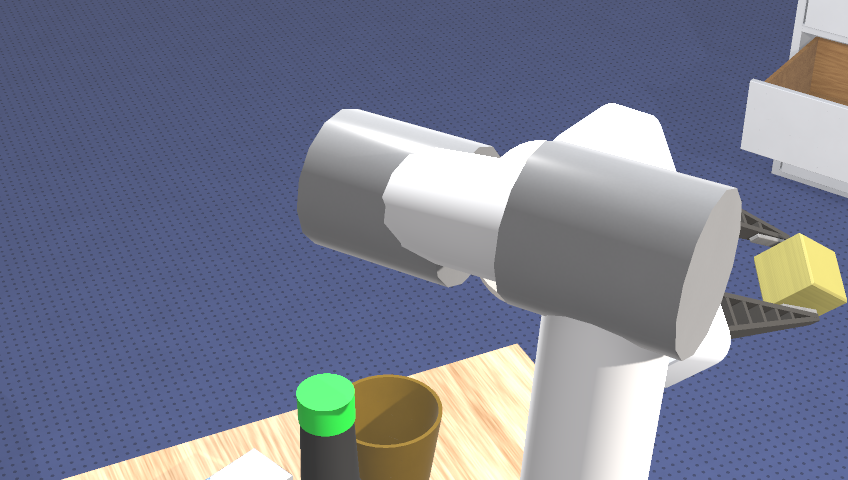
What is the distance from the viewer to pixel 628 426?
438 mm

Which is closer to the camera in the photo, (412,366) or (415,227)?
(415,227)

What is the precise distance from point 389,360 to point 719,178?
896 millimetres

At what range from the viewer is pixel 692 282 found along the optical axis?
15.95 inches

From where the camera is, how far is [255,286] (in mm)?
2571

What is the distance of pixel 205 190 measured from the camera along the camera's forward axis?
112.31 inches

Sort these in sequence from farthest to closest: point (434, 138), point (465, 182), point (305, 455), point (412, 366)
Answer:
point (412, 366) → point (305, 455) → point (434, 138) → point (465, 182)

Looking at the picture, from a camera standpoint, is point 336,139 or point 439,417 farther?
point 439,417

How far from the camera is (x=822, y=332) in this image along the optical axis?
244.9 cm

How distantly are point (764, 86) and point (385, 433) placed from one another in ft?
5.370

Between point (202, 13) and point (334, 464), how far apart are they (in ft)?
9.754

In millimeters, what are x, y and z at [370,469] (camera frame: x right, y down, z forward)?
(-39, 168, 1023)

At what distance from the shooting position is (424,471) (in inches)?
41.07

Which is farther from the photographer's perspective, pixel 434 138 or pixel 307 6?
pixel 307 6

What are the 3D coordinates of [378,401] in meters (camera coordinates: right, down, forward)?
(-0.035, 0.125, 1.079)

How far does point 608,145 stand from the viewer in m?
0.629

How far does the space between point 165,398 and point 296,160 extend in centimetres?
79.0

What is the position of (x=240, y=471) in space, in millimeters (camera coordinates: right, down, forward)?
(-138, 175, 1054)

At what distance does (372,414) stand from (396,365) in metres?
1.298

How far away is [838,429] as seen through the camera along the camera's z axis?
2.237 m

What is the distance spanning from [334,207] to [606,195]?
5.22 inches

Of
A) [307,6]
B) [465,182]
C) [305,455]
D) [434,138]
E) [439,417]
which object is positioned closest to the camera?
[465,182]

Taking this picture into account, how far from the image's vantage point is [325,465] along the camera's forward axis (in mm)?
728
